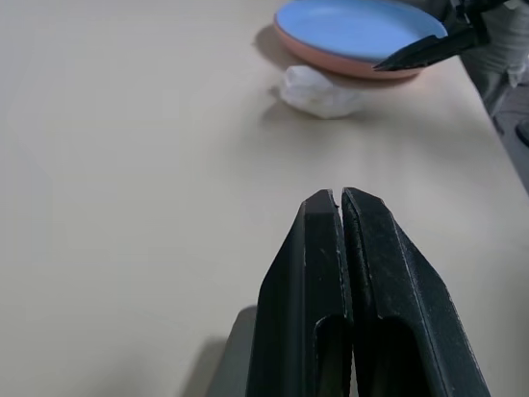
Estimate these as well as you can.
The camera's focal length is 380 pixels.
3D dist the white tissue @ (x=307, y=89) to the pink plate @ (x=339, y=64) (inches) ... 2.4
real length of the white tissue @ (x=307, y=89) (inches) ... 2.6
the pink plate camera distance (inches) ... 14.0
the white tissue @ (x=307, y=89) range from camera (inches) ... 12.3
